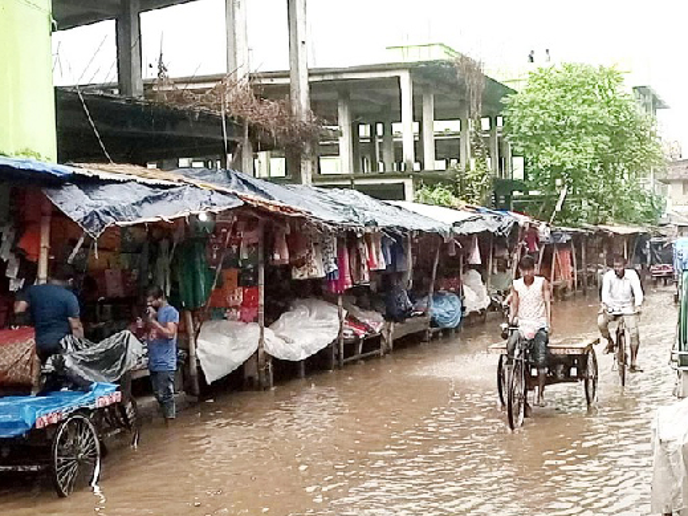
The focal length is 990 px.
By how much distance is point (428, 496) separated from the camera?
8185 millimetres

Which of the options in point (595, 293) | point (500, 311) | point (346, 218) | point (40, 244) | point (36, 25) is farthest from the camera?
point (595, 293)

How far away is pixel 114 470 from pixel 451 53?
2491 centimetres

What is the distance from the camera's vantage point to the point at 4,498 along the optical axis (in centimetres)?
887

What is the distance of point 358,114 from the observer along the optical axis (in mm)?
37263

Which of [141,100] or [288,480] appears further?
[141,100]

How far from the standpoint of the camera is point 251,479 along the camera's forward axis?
917 cm

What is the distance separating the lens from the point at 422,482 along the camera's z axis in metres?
8.72

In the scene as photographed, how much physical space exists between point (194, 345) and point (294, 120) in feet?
28.4

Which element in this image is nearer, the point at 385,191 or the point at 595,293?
the point at 385,191

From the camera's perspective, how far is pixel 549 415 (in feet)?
38.4

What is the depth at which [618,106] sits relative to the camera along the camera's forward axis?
117ft

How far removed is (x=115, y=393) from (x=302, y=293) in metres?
8.14

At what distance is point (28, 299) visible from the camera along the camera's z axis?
10.4 m

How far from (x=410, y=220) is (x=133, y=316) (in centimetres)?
739

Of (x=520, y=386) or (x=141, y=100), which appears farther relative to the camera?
(x=141, y=100)

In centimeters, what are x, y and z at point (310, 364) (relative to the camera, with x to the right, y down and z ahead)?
(-56, 186, 1751)

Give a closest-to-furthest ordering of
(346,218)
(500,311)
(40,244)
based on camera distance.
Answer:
(40,244) < (346,218) < (500,311)

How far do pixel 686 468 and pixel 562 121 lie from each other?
1185 inches

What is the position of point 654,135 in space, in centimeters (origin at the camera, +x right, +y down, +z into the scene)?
(1285, -509, 4009)

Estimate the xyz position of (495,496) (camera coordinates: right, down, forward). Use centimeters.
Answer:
(124, 197, 805)

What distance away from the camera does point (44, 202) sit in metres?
10.6

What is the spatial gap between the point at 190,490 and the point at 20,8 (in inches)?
290
